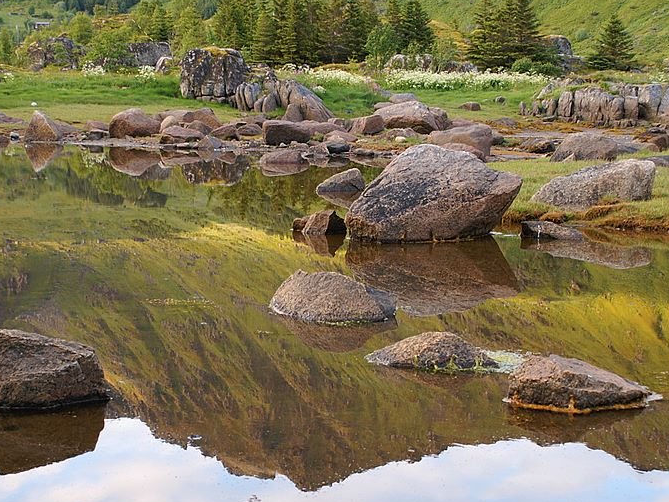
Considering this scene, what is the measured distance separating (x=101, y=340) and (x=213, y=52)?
4793 centimetres

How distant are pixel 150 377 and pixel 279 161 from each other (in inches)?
1105

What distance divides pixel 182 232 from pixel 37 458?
13149 mm

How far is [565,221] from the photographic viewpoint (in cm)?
2297

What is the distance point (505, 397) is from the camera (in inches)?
421

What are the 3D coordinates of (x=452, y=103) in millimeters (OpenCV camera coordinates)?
(6680, -8359, 60641)

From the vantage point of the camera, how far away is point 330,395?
10.7m

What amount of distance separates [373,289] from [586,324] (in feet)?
9.99

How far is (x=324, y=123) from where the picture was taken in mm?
48191

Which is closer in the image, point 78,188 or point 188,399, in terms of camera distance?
point 188,399

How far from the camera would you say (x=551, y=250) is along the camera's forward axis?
66.1 ft

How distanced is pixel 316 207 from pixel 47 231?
24.3 feet

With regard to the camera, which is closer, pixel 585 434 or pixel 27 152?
pixel 585 434

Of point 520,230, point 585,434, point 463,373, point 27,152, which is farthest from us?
point 27,152

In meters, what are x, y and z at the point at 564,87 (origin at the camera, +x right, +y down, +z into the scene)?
(12.27, -8.72, 57.36)

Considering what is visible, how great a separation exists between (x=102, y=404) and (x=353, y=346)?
11.3 ft

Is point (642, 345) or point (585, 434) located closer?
point (585, 434)

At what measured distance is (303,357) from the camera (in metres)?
12.0

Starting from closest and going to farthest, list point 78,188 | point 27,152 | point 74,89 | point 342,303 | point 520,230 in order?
point 342,303
point 520,230
point 78,188
point 27,152
point 74,89

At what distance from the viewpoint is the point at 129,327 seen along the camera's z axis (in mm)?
13179

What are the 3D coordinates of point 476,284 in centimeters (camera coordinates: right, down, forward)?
(223, 53, 1678)

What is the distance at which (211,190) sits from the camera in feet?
97.4

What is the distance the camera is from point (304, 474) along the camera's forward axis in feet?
28.1
